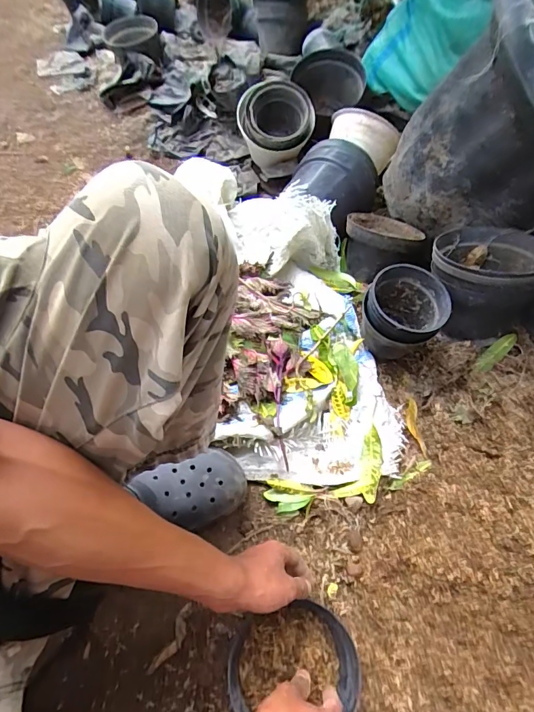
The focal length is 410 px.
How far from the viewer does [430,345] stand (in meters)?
0.729

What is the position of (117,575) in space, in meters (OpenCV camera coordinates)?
(-0.119, 0.176, 0.330)

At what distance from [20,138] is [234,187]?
744 millimetres

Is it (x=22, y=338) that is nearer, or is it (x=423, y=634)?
(x=22, y=338)

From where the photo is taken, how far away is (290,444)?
2.051 feet

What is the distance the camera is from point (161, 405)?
285 mm

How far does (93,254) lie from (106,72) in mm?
1287

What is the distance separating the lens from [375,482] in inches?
24.46

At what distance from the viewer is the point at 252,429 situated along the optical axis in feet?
1.987

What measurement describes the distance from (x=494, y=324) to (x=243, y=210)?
493mm

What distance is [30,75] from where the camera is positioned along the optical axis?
1225 mm

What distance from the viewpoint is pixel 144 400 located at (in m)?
0.289

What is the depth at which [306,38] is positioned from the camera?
1.103m

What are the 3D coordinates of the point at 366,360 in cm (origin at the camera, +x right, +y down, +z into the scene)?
(17.2, 0.8, 70.9)

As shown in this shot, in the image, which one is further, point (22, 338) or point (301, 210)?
point (301, 210)

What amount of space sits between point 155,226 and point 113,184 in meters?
0.040

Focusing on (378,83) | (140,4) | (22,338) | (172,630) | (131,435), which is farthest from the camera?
(140,4)

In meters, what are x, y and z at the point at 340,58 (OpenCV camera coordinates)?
(0.184, -0.737, 1.035)

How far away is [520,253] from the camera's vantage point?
0.718 metres

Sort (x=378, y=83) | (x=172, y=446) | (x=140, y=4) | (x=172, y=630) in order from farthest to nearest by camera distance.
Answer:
(x=140, y=4) → (x=378, y=83) → (x=172, y=630) → (x=172, y=446)

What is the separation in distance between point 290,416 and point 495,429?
344 mm

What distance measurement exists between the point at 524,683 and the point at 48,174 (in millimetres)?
1308

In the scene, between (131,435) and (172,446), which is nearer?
(131,435)
